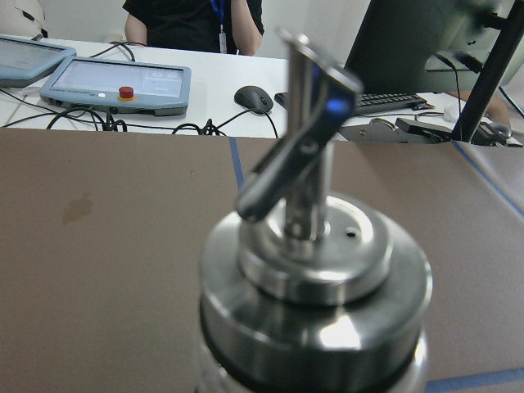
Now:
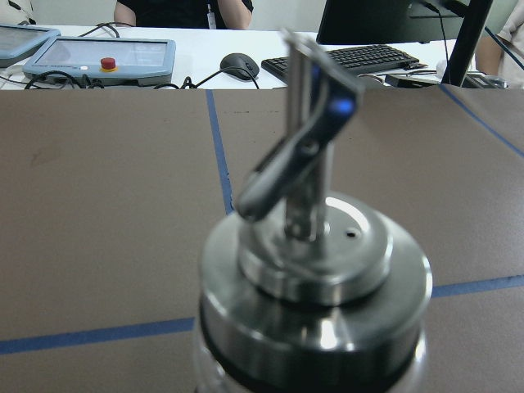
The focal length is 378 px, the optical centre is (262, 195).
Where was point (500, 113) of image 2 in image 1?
[511, 175]
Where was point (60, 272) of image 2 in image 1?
[100, 348]
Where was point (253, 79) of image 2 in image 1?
[266, 114]
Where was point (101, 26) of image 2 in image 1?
[116, 45]
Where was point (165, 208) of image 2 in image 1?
[198, 275]
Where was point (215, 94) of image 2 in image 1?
[239, 141]
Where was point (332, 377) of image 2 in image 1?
moved
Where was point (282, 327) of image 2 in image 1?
moved
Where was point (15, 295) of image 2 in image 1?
[57, 374]
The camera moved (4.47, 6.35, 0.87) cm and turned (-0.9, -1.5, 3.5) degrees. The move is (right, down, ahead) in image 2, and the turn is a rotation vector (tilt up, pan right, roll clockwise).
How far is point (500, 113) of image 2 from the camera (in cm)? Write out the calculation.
Match in image 1: (511, 175)
Lens distortion: small
Corrected for the turn = (511, 175) rotated by (0.9, 1.5, -3.5) degrees = (524, 153)
Shift in y = 153 - 113 = 40 px
Pixels from centre = 153 - 195 = -42 px
Depth = (focal length × move down - pixels from centre × move ahead) / shift = (378 × 6.35 - (-42) × 0.87) / 40 = (2400.3 - (-36.54)) / 40 = 2436.84 / 40 = 60.9 cm
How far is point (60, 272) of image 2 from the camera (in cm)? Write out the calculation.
Match in image 1: (100, 348)
Lens distortion: small
Corrected for the turn = (100, 348) rotated by (0.9, 1.5, -3.5) degrees = (122, 349)
Shift in y = 349 - 272 = 77 px
Pixels from centre = 349 - 195 = 154 px
Depth = (focal length × move down - pixels from centre × move ahead) / shift = (378 × 6.35 - 154 × 0.87) / 77 = (2400.3 - 133.98) / 77 = 2266.32 / 77 = 29.4 cm
